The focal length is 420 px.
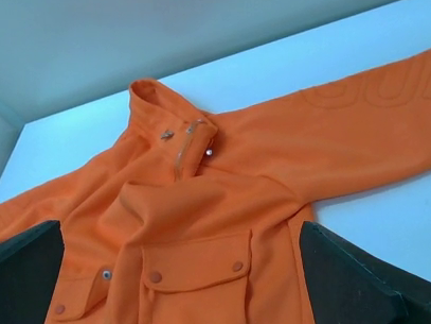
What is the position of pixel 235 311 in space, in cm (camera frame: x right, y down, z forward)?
(2.5, 18.5, 50.9)

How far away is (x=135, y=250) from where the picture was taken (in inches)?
23.15

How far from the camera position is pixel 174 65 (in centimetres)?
93.5

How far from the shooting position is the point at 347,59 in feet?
2.328

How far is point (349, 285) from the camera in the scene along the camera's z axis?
10.3 cm

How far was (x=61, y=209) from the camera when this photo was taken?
76.2 cm

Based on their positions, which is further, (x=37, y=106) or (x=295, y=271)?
(x=37, y=106)

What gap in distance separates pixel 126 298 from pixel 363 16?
618 millimetres

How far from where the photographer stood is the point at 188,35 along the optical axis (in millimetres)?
865

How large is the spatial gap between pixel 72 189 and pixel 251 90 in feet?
1.296

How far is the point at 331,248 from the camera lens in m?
0.117

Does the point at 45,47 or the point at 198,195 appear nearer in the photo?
the point at 198,195

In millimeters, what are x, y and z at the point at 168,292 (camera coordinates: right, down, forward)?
(-65, 181, 567)

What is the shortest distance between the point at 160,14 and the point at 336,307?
80.2 cm

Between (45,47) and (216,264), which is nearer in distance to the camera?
(216,264)

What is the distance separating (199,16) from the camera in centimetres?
82.6

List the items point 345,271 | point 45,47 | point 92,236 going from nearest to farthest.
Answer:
point 345,271
point 92,236
point 45,47

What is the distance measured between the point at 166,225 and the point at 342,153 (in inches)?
10.41

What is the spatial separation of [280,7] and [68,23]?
435mm

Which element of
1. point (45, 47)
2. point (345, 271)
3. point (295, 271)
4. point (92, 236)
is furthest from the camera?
point (45, 47)

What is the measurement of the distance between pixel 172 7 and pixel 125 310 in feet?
1.856

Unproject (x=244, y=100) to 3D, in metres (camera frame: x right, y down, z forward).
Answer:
(0.051, -0.111, 0.762)

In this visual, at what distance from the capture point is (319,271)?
0.128 meters
